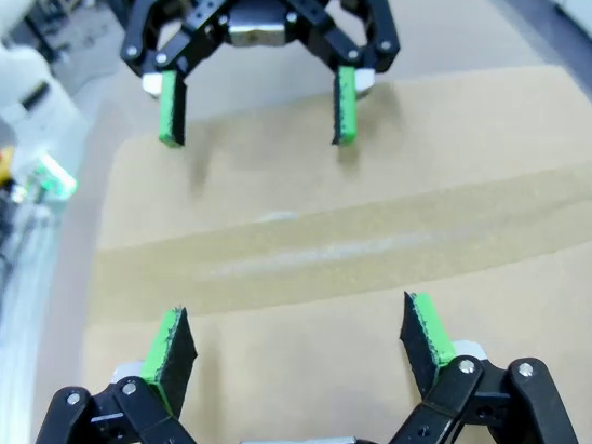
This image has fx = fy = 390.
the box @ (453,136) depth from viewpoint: 22.5 cm.
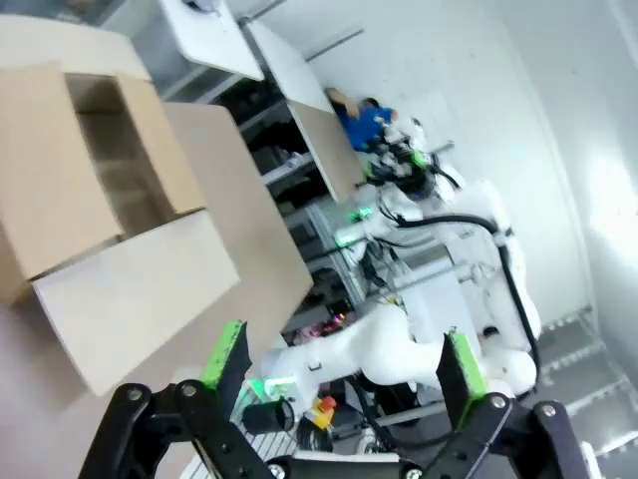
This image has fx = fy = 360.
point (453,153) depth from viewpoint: 298.3 cm.
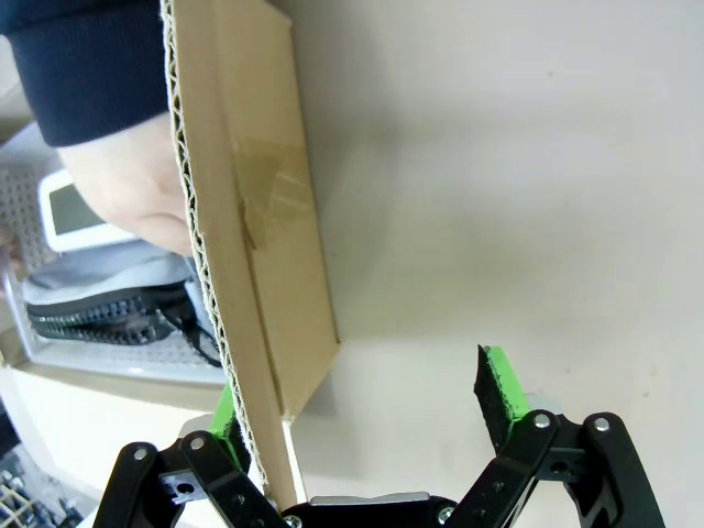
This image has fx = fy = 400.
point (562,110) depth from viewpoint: 22.3 cm.
